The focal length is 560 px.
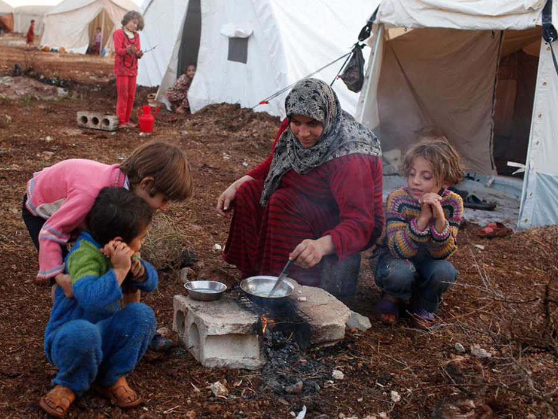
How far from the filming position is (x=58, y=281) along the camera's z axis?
7.08 ft

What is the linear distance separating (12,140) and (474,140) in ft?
20.0

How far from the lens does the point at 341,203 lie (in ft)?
10.0

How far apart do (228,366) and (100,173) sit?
1.03 meters

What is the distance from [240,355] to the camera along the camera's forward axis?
2.59 m

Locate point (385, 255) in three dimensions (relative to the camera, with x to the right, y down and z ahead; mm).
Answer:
(614, 267, 3230)

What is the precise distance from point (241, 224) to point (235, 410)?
139 cm

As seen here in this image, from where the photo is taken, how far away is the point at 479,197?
7.18 metres

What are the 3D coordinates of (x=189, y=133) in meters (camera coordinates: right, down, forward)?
(-1.40, -1.19, 8.82)

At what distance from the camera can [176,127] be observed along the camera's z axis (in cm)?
946

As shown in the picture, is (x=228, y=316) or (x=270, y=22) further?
(x=270, y=22)

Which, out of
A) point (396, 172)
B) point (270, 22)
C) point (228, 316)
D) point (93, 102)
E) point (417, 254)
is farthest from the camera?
point (93, 102)

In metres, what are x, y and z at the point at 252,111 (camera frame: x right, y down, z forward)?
(-0.46, -1.69, 9.61)

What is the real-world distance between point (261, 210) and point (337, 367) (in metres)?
1.17

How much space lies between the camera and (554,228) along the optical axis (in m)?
5.07

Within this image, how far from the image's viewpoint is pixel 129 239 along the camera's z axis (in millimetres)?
2171

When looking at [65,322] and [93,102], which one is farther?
[93,102]

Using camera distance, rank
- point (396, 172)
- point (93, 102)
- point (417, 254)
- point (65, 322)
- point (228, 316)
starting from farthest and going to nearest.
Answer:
point (93, 102)
point (396, 172)
point (417, 254)
point (228, 316)
point (65, 322)

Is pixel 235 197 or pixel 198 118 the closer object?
pixel 235 197

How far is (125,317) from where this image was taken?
2.18 meters

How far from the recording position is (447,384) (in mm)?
2325

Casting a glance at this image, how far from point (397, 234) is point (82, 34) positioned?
82.3 ft

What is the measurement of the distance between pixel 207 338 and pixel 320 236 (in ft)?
3.43
